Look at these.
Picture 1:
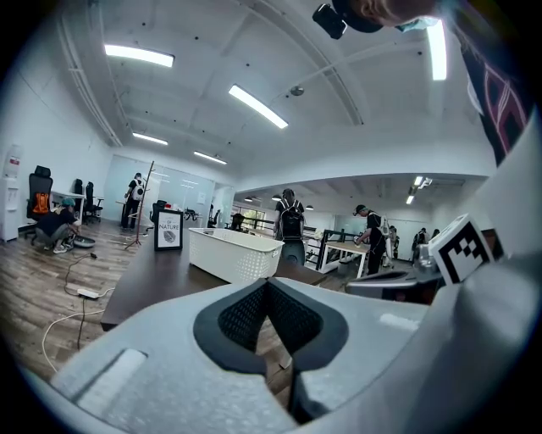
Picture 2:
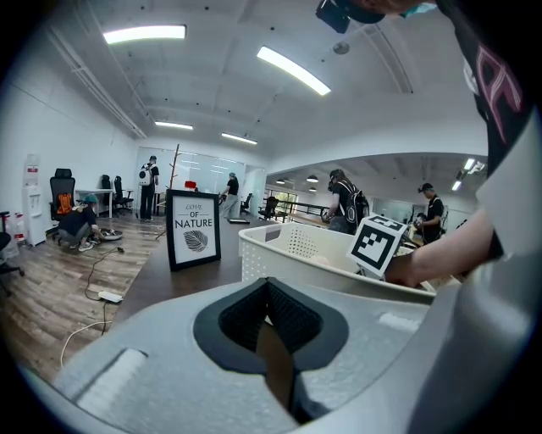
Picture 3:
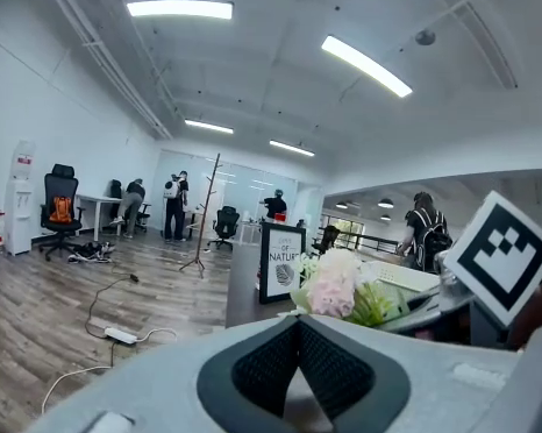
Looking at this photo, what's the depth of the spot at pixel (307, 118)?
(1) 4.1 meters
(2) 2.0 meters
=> (1)
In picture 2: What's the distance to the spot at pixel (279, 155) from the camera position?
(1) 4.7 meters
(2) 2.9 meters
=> (1)
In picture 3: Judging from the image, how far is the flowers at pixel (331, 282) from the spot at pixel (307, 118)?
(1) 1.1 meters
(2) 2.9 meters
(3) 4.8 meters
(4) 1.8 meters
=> (3)
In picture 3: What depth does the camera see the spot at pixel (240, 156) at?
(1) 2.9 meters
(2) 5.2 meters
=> (2)
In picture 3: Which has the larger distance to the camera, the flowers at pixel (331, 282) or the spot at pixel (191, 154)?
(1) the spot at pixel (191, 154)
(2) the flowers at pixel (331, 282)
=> (1)
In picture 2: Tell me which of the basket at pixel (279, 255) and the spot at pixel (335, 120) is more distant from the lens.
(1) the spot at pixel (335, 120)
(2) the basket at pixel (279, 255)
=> (1)
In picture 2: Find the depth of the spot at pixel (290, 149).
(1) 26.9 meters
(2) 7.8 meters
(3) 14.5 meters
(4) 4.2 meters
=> (4)
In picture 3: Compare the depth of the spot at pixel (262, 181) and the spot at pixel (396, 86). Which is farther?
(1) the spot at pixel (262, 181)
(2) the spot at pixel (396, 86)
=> (1)
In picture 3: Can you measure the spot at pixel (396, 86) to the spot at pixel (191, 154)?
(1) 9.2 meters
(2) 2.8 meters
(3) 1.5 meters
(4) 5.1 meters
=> (4)
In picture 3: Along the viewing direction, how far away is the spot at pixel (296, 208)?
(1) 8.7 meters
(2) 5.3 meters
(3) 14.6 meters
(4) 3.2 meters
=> (2)
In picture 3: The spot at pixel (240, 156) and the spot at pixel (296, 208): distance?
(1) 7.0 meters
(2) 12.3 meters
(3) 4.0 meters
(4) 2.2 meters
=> (4)
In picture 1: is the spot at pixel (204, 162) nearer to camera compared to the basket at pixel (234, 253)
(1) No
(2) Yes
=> (1)
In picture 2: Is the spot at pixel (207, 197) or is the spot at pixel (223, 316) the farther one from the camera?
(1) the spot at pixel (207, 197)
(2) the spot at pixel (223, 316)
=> (1)
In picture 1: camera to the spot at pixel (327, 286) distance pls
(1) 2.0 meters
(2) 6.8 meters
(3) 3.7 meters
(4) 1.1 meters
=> (1)
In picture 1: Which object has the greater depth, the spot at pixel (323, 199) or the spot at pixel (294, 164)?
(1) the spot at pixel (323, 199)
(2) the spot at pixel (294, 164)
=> (1)
